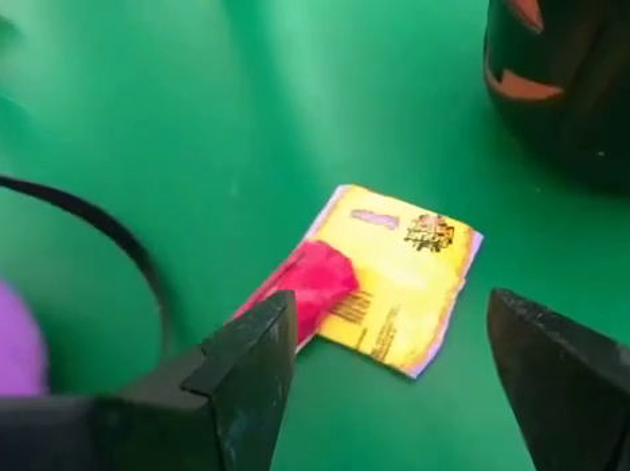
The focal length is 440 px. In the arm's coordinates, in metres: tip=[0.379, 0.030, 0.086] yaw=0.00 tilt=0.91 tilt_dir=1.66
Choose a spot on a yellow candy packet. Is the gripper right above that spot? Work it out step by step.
Yellow candy packet: pixel (410, 248)
Going straight down, the gripper lands at: (397, 389)
Offset right in the picture ≈ 0.009 m
Offset up in the picture ≈ 0.062 m
Picture right, in the arm's axes = (cos(yaw), sin(yaw)) = (cos(0.00), sin(0.00)) = (1.000, 0.000)
Picture up, in the arm's axes = (-sin(yaw), cos(yaw)) = (0.000, 1.000)
Move = offset right × picture right + offset up × picture up = 0.009 × (1.000, 0.000) + 0.062 × (0.000, 1.000) = (0.009, 0.062) m
Goal = tip + move = (0.379, 0.030) + (0.009, 0.062) = (0.388, 0.092) m
Distance to move = √(0.009² + 0.062²) = 0.063 m
Lined up (within 0.02 m)? 0.063 ≥ 0.02, so no
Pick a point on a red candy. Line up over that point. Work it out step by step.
Red candy: pixel (315, 274)
Going straight down, the gripper lands at: (397, 389)
Offset right in the picture ≈ -0.033 m
Offset up in the picture ≈ 0.043 m
Picture right, in the arm's axes = (cos(yaw), sin(yaw)) = (cos(0.00), sin(0.00)) = (1.000, 0.000)
Picture up, in the arm's axes = (-sin(yaw), cos(yaw)) = (0.000, 1.000)
Move = offset right × picture right + offset up × picture up = -0.033 × (1.000, 0.000) + 0.043 × (0.000, 1.000) = (-0.033, 0.043) m
Goal = tip + move = (0.379, 0.030) + (-0.033, 0.043) = (0.346, 0.073) m
Distance to move = √((-0.033)² + 0.043²) = 0.054 m
Lined up to begin with (within 0.02 m)? 0.054 ≥ 0.02, so no
